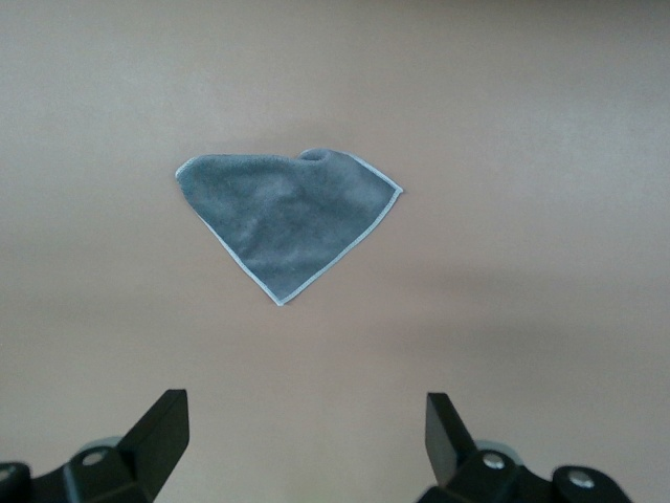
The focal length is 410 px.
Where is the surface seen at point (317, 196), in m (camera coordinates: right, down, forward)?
(-0.027, -0.076, 0.545)

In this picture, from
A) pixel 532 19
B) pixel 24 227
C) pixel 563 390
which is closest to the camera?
pixel 532 19

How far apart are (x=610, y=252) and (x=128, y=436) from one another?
2.103ft

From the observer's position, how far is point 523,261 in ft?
1.881

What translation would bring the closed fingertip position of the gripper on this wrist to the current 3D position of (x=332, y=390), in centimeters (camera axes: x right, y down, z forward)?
(0.3, 14.7, 44.7)

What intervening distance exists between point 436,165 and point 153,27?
40.8 cm

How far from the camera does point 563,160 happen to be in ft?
1.794

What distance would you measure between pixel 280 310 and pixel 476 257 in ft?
0.955

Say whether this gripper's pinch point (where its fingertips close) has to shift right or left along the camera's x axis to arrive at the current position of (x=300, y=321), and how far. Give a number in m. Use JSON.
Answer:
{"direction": "left", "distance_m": 0.042}

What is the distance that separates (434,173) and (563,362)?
34.5 cm

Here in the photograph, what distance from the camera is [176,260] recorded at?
573 mm

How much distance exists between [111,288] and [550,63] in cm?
67.6

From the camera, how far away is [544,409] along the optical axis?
616 millimetres

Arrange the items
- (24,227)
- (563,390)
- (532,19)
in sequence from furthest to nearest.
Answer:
1. (563,390)
2. (24,227)
3. (532,19)

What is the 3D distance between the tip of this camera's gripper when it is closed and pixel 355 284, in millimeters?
418

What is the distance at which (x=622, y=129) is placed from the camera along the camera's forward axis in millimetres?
539

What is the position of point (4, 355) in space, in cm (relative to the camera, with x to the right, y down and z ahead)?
(-49.7, 15.3, 60.0)

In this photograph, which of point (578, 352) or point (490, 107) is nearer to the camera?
point (490, 107)

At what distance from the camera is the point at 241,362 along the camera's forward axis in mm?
603

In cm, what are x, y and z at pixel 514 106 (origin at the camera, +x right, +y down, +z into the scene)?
(23.5, -19.5, 53.3)

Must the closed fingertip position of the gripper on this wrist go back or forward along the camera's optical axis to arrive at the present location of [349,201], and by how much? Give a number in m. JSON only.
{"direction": "forward", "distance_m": 0.385}

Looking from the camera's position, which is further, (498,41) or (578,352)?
(578,352)

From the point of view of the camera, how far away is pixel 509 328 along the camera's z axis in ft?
1.943

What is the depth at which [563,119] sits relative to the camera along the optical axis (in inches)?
21.13

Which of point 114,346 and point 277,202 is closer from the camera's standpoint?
point 277,202

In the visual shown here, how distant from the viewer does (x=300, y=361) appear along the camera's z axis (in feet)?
1.976

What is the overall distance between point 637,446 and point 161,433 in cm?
76.5
